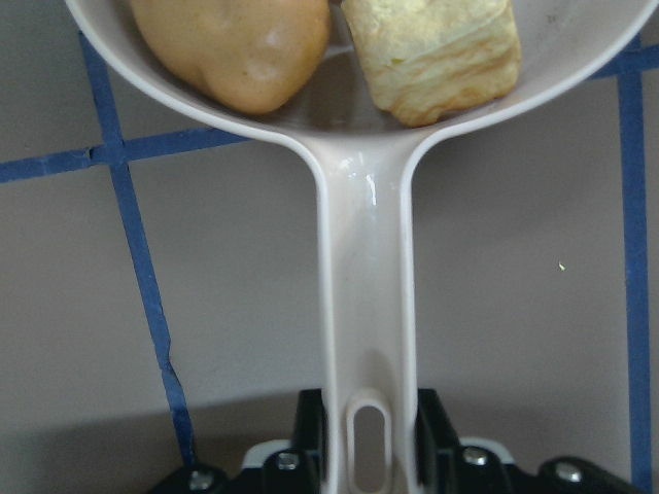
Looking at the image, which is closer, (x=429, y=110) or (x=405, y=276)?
(x=405, y=276)

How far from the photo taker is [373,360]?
6.18 inches

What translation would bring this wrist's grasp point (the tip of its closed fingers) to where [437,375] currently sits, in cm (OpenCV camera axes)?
(4.1, 0.6, 7.9)

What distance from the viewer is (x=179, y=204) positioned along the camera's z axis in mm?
235

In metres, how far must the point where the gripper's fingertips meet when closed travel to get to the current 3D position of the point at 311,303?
0.087

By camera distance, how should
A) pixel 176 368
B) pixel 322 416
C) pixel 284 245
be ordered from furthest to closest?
pixel 176 368 → pixel 284 245 → pixel 322 416

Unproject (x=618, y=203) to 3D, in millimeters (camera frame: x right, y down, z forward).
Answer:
(128, -20, 212)

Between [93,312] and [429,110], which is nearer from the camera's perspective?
[429,110]

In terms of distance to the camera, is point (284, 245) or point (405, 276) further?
point (284, 245)

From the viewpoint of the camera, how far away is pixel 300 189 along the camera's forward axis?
227mm

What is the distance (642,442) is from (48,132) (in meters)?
0.330

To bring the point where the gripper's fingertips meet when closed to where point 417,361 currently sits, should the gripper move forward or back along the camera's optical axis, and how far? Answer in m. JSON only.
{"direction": "forward", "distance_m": 0.079}

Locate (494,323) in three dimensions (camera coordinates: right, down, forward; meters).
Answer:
(0.079, 0.036, 0.230)

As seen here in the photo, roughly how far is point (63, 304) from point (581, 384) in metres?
0.267

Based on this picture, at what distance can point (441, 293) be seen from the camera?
0.230 metres

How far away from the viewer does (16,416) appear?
272mm

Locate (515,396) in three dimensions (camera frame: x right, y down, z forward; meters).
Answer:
(0.092, 0.074, 0.237)

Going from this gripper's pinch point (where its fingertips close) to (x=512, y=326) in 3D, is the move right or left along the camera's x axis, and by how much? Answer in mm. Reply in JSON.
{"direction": "right", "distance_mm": 75}

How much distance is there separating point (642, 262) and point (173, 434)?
25.2 cm

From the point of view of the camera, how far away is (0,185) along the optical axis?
9.58 inches

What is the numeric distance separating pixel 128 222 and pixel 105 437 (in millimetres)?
126

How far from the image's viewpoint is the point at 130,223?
0.240 meters

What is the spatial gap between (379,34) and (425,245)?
0.099 meters

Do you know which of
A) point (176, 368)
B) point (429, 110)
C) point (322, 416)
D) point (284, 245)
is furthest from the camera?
point (176, 368)

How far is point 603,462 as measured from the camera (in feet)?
0.784

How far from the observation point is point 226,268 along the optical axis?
0.240 m

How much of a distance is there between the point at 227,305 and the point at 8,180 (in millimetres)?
128
